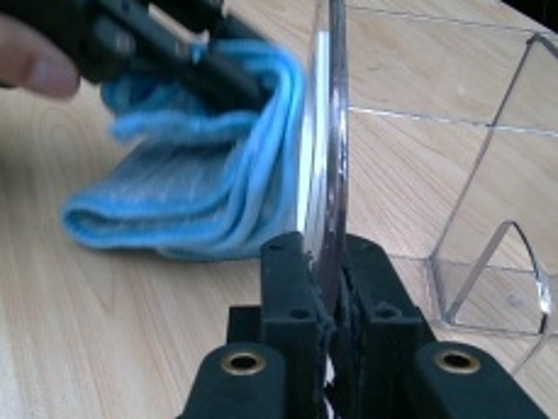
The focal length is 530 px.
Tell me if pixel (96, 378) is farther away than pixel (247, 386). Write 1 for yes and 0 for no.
1
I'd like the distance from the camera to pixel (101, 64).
7.4 inches
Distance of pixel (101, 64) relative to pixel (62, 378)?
4.8 inches
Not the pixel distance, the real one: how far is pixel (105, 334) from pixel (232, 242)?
2.7 inches
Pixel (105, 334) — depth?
8.8 inches
